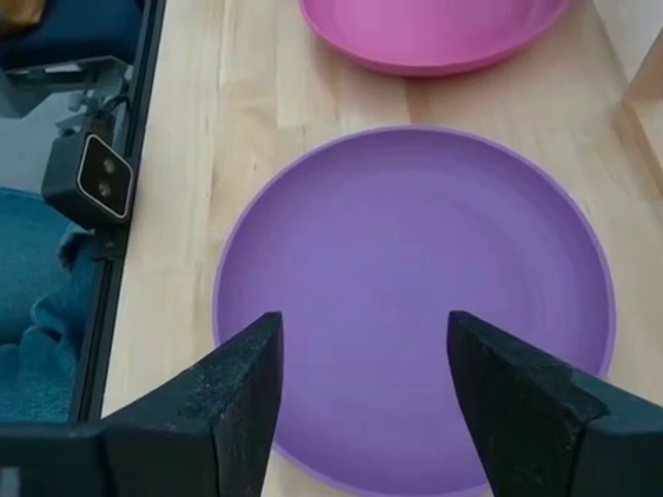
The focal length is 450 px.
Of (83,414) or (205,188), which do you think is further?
(205,188)

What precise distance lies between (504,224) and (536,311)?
5.1 cm

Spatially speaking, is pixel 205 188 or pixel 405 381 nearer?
pixel 405 381

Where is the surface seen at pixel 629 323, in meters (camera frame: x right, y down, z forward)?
(0.151, 0.038, 0.228)

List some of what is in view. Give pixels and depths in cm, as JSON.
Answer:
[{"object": "purple plate", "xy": [415, 290], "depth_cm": 24.5}]

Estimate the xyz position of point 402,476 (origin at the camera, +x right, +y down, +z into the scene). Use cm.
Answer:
(3.2, 10.2, 19.9)

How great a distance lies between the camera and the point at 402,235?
0.259 metres

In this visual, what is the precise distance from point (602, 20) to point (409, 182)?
188mm

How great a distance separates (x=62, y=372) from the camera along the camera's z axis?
0.297m

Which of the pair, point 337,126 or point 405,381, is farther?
point 337,126

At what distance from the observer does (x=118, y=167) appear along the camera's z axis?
0.954 ft

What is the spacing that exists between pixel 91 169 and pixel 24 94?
906 mm

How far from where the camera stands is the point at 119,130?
33.1 cm

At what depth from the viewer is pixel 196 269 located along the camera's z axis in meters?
0.277

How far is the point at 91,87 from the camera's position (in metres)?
1.002

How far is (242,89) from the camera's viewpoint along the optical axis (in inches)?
13.28

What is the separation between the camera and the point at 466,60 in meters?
0.288

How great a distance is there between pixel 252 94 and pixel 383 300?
18.9 centimetres
